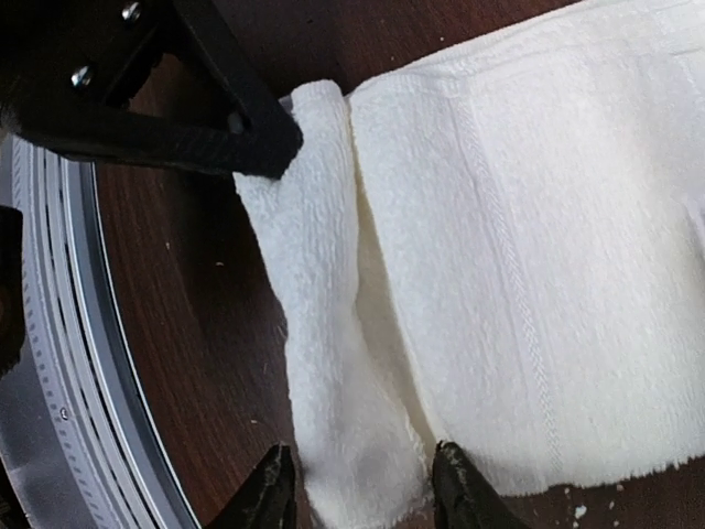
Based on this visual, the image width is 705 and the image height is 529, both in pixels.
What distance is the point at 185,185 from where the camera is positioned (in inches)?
5.80

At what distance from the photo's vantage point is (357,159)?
10.7 centimetres

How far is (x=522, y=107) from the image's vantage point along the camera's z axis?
0.090 meters

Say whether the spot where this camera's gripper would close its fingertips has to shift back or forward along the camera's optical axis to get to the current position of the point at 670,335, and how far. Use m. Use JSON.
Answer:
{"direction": "back", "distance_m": 0.021}

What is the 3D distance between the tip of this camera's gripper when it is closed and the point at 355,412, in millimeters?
16

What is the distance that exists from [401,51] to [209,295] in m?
0.117

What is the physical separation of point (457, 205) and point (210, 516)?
0.189m

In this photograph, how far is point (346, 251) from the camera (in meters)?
0.099

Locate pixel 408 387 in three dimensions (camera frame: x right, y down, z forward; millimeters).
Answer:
(14, 36, 102)

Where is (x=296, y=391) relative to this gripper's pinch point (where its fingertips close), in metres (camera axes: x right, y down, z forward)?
(-0.017, -0.022, -0.002)

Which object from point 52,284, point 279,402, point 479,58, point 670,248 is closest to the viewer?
point 670,248

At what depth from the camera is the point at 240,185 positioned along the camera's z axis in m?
0.109

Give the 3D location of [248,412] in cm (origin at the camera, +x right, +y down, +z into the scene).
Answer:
(-4.4, 6.1, 13.8)

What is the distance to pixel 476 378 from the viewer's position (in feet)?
0.321

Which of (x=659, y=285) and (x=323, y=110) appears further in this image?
(x=323, y=110)

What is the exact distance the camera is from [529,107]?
8.9 centimetres

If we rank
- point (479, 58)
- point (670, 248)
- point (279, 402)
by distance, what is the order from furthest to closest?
point (279, 402), point (479, 58), point (670, 248)

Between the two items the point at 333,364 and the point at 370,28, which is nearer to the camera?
the point at 333,364

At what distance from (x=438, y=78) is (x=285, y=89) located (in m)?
0.058

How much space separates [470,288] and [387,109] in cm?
5.7

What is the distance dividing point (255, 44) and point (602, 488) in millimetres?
210

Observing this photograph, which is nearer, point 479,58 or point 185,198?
point 479,58

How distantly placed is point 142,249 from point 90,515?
0.871ft

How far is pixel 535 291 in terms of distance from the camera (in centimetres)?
9.1

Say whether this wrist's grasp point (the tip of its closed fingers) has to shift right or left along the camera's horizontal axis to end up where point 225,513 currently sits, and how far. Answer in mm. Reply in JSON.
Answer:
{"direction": "left", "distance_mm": 28}

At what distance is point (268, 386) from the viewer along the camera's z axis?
0.438 ft

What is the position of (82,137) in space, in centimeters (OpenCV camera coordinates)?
(-6.6, -3.0, 6.9)
